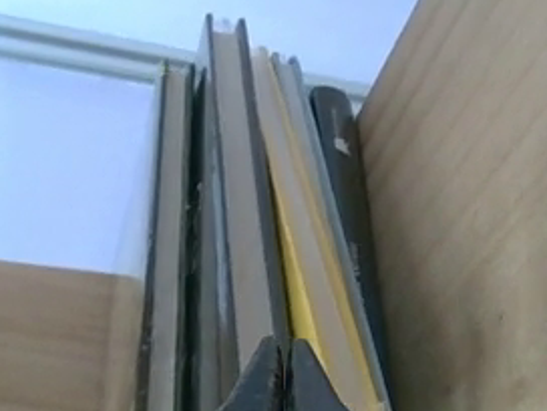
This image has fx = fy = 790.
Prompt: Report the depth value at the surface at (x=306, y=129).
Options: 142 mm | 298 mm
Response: 298 mm

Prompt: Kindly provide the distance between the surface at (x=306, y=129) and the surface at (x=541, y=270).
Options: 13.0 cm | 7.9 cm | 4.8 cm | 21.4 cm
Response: 13.0 cm

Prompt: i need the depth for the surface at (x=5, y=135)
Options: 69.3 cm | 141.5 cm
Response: 69.3 cm

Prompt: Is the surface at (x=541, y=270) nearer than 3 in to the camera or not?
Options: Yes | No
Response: No

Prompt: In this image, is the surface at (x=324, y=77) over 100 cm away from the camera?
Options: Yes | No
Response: No

